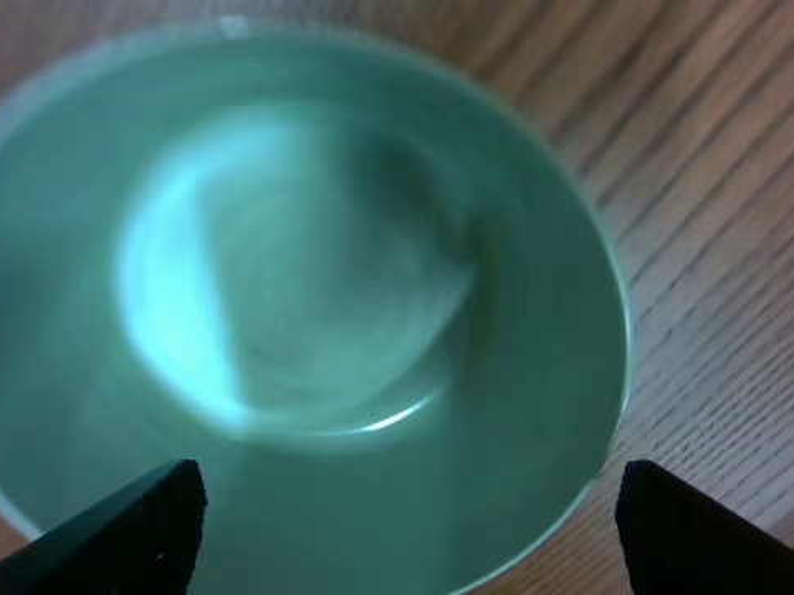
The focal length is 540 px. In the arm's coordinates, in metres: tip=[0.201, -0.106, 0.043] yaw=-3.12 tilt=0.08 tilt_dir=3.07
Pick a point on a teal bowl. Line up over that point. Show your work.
Teal bowl: at (262, 270)
Going straight down, the gripper lands at: (387, 346)
Error right in the image ≈ -0.031 m
Error up in the image ≈ 0.022 m
Image right, in the arm's axes = (cos(yaw), sin(yaw)) = (cos(-3.12), sin(-3.12)) = (-1.000, -0.022)
Image up, in the arm's axes = (-sin(yaw), cos(yaw)) = (0.022, -1.000)
Move = error right × image right + error up × image up = -0.031 × (-1.000, -0.022) + 0.022 × (0.022, -1.000) = (0.031, -0.021) m
Target = tip + move = (0.201, -0.106) + (0.031, -0.021) = (0.232, -0.127) m
Length of the move = √(0.031² + (-0.021)²) = 0.037 m
Already lined up (within 0.02 m)? 0.037 ≥ 0.02, so no
